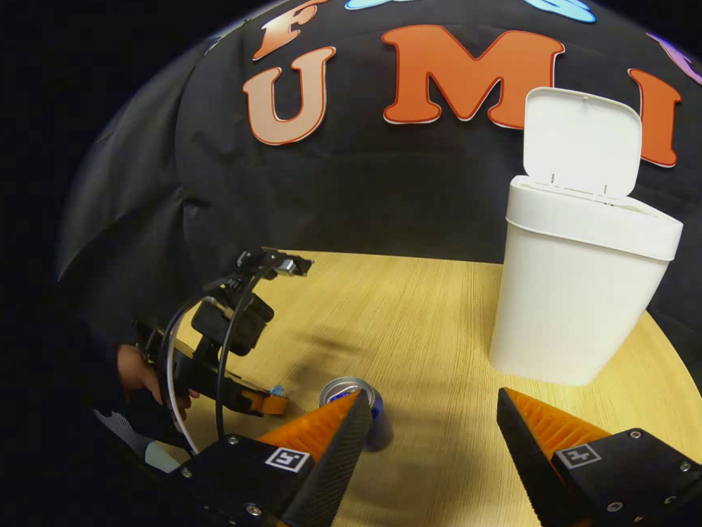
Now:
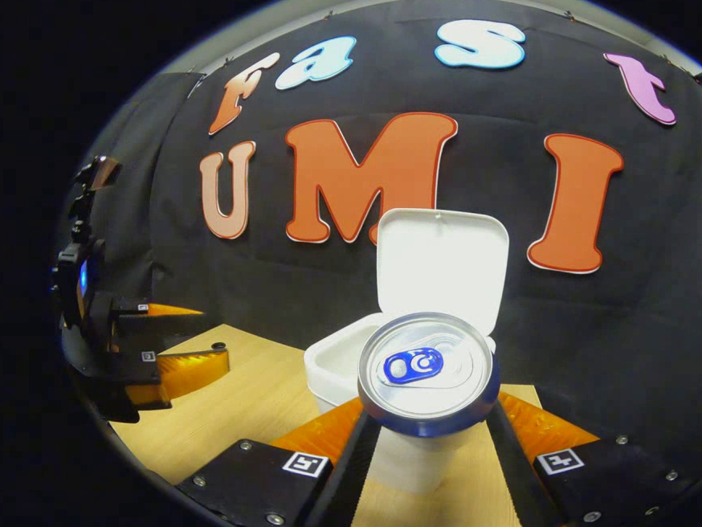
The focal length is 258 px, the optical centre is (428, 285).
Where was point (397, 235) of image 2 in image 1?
[544, 109]
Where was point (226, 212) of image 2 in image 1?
[290, 116]
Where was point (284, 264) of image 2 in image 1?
[375, 153]
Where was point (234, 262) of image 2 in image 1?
[298, 169]
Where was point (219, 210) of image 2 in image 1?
[278, 118]
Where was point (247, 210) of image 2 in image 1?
[325, 106]
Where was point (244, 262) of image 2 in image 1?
[314, 164]
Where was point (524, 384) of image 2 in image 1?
hidden
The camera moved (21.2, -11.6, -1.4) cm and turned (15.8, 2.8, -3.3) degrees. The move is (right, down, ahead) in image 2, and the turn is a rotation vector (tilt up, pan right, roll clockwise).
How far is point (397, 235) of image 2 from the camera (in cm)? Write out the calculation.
In image 1: (544, 109)
Lens distortion: too large to triangulate
Estimated depth ≈ 35.1 cm
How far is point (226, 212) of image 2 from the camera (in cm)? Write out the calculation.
In image 1: (290, 116)
Lens distortion: too large to triangulate
Estimated depth ≈ 48.5 cm
